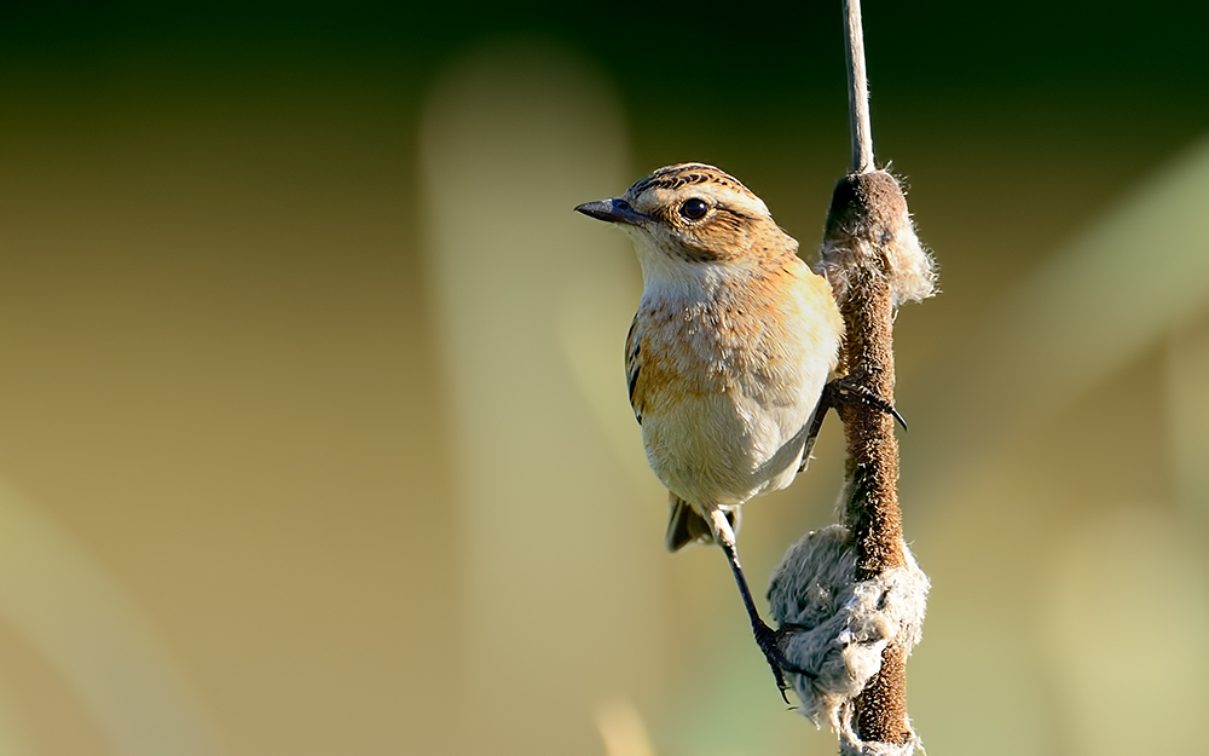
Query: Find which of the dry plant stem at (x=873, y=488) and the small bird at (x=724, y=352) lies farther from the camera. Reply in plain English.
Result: I'd go with the small bird.
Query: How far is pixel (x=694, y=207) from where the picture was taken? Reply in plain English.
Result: Maybe 260 mm.
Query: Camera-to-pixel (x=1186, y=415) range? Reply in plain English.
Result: Looks like 274 mm.
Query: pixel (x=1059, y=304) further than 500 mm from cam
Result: No.
